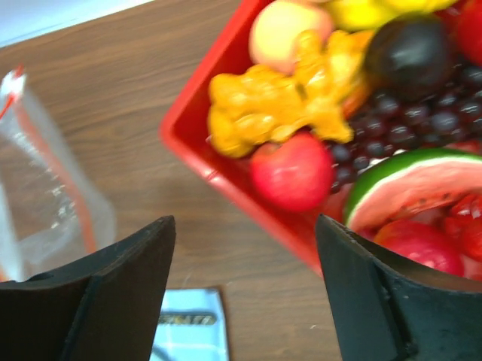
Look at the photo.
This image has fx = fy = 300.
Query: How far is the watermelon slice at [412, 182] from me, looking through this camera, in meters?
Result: approx. 0.266 meters
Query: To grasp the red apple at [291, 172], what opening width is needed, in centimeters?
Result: approx. 7.2 centimeters
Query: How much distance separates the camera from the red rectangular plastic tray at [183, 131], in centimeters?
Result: approx. 29.9 centimeters
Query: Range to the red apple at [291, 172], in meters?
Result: approx. 0.260 meters
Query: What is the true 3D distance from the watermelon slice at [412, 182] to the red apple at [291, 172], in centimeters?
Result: approx. 11.1 centimeters
